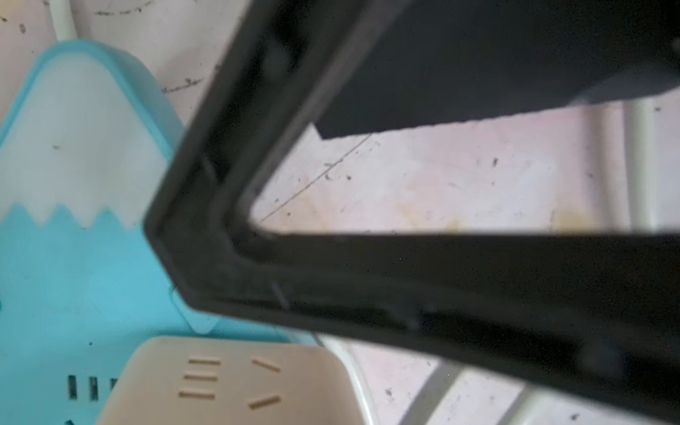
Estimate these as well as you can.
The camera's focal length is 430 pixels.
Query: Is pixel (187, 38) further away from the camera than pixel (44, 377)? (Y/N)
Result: Y
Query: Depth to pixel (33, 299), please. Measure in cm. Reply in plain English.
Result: Pixel (33, 299) lies at roughly 10.1 cm from the camera.
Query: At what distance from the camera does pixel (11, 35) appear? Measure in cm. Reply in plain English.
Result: Seen from the camera, pixel (11, 35) lies at a depth of 14.1 cm.
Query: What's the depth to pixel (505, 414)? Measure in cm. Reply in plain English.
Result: Pixel (505, 414) sits 17.0 cm from the camera.
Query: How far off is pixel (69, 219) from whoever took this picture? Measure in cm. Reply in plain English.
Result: The distance from the camera to pixel (69, 219) is 9.9 cm.
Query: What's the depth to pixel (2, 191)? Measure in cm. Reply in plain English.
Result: The range from the camera to pixel (2, 191) is 9.5 cm.
